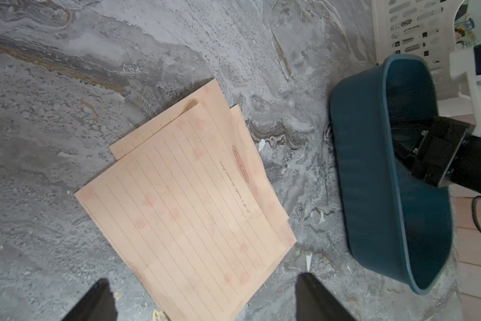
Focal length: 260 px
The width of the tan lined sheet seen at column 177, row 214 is 4.2 inches.
